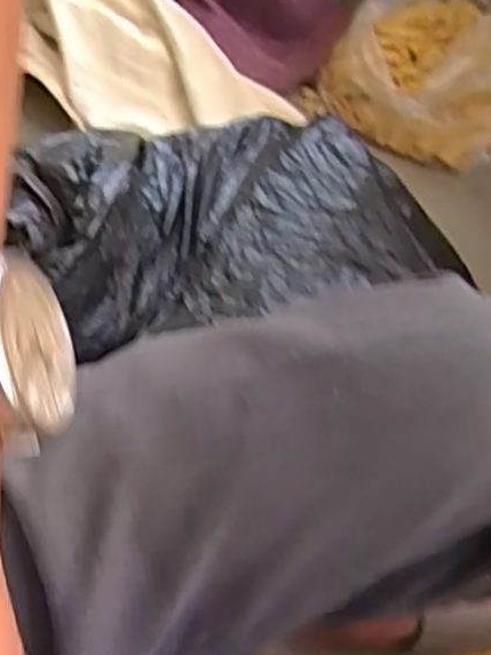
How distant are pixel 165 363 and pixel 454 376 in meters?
0.12

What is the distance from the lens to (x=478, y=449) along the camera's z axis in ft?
1.00

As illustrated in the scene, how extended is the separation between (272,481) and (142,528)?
0.187 feet

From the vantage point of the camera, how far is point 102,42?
965mm

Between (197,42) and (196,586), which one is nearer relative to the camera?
(196,586)

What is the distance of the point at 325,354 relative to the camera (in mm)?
320

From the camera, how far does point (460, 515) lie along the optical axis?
0.32 metres

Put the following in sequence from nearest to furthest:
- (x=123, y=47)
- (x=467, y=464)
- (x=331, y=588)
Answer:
1. (x=467, y=464)
2. (x=331, y=588)
3. (x=123, y=47)

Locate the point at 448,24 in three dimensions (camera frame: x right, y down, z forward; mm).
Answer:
(257, -386, 1021)

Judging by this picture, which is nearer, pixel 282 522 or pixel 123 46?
pixel 282 522

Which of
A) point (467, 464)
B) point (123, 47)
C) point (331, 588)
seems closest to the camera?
point (467, 464)

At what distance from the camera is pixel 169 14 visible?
1025 mm

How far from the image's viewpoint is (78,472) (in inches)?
12.33

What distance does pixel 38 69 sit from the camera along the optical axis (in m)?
1.00

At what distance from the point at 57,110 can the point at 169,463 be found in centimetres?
75.9

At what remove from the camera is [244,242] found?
67.9 cm

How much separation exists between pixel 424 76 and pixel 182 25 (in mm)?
314

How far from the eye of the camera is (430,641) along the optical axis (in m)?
0.68

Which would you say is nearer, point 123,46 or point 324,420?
point 324,420

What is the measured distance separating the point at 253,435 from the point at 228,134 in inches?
22.87

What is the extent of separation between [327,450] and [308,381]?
0.093 feet

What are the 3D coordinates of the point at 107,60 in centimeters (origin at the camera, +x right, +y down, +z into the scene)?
(-17.4, -33.4, 96.9)

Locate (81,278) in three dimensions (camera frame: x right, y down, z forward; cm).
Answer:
(-13.6, -4.0, 63.6)
